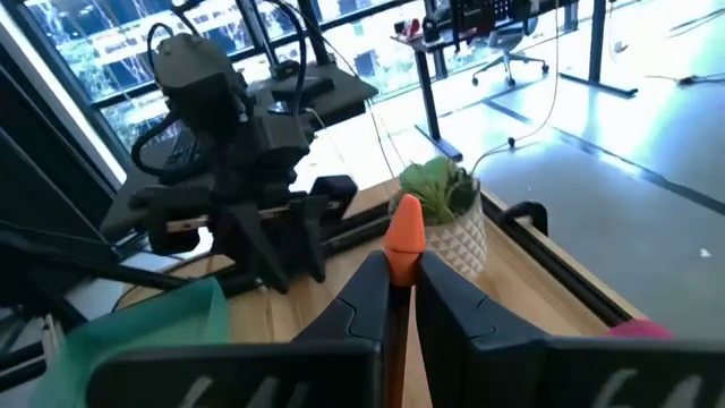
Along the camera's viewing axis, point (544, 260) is 0.547 metres out.
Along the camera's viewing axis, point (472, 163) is 2.638 metres out.
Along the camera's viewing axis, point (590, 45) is 3.077 metres out.
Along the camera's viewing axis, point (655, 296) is 1.449 metres out.
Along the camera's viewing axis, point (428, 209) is 0.505 metres out.
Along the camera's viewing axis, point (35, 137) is 2.561 metres out.
